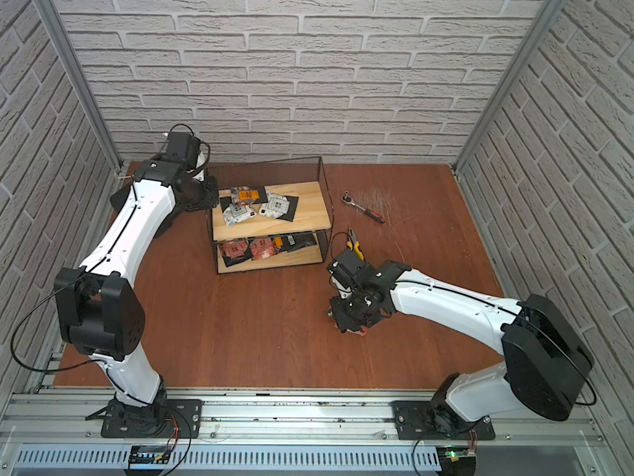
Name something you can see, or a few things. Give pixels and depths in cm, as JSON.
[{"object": "black tea bag lower shelf", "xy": [290, 241], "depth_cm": 100.9}, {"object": "aluminium mounting rail", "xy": [232, 422], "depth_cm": 76.6}, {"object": "red tea bag lower shelf", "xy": [230, 248], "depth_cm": 99.4}, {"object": "red handled ratchet wrench", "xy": [347, 197], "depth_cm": 112.0}]
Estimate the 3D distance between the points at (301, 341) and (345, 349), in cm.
10.4
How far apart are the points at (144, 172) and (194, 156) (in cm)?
12.3
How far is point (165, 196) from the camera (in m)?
0.573
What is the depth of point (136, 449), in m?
0.725
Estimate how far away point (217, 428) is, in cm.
74.9
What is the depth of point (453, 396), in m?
0.636
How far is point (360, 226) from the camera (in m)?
1.076
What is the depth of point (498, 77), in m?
1.011
